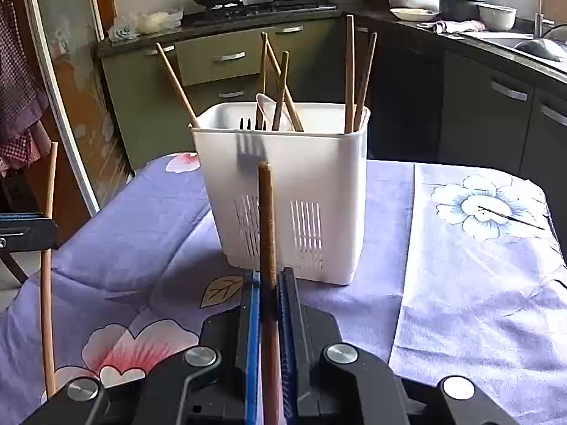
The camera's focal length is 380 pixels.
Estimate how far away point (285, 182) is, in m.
0.300
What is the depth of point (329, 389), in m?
0.074
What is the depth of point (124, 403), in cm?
7.0
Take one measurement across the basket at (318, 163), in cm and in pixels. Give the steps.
Physical size ≈ 13.9 cm
Edges: (206, 187), (365, 195)
Size in pixels = √((365 − 206)² + (195 − 187)²) = 159 px
